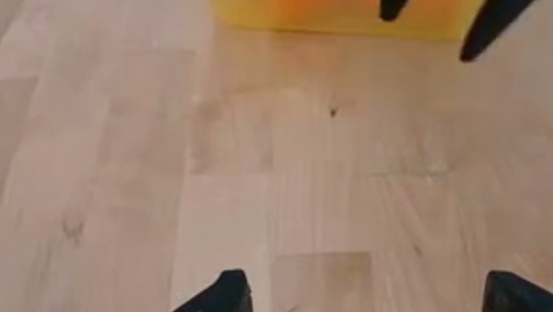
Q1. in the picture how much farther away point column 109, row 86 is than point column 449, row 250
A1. 83 millimeters.

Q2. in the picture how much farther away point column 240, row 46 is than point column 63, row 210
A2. 74 millimeters.

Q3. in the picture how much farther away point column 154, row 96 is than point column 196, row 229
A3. 62 millimeters.

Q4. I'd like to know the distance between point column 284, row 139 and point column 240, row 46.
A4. Approximately 82 millimeters.

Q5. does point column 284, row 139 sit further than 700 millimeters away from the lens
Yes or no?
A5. No

